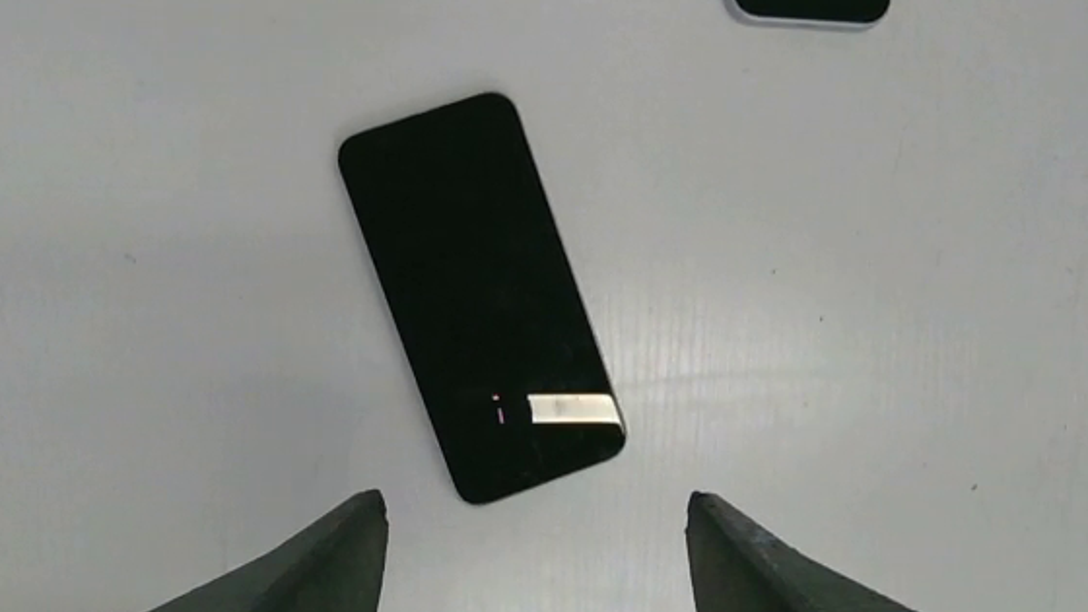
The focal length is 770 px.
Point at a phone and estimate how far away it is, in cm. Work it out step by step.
Location: (443, 183)
Edges: (419, 114), (545, 480)
Span in the image = √((545 - 419)² + (480 - 114)²) = 387 px
Actual span ≈ 15.7 cm
Depth = focal length × actual span / span in the image = 770 × 15.7 / 387 = 31.2 cm
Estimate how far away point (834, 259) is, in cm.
32.9
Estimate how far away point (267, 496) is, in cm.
31.5
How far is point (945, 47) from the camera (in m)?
0.324
